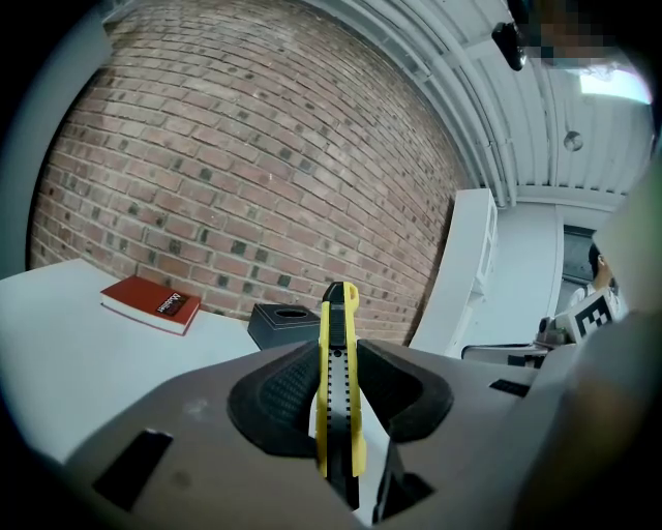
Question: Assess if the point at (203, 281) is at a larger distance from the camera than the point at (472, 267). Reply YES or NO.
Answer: NO.

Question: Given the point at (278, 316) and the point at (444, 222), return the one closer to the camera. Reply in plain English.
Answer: Between the point at (278, 316) and the point at (444, 222), the one more in the foreground is the point at (278, 316).

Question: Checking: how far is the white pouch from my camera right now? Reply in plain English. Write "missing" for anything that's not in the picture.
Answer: missing

